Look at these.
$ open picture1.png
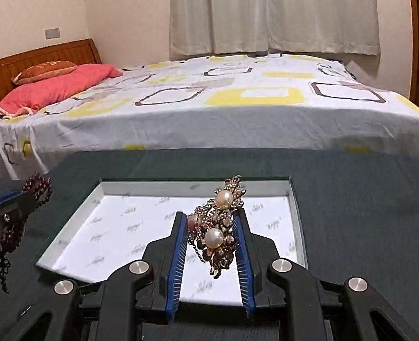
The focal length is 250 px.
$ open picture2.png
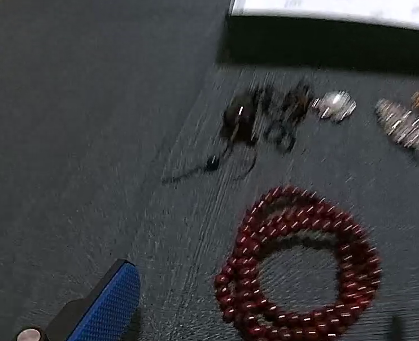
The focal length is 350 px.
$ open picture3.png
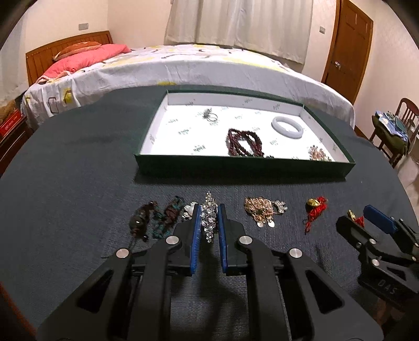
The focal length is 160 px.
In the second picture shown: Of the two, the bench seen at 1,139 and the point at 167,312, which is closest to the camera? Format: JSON {"value": "point at 167,312"}
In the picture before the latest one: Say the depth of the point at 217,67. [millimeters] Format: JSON {"value_mm": 225}
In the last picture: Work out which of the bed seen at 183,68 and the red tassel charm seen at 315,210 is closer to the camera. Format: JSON {"value": "red tassel charm"}
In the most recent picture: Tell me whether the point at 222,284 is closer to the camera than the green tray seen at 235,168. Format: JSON {"value": true}
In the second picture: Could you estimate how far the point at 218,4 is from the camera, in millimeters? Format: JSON {"value_mm": 286}
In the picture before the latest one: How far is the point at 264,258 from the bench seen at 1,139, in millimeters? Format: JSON {"value_mm": 191}
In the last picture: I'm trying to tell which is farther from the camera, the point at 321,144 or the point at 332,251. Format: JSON {"value": "point at 321,144"}
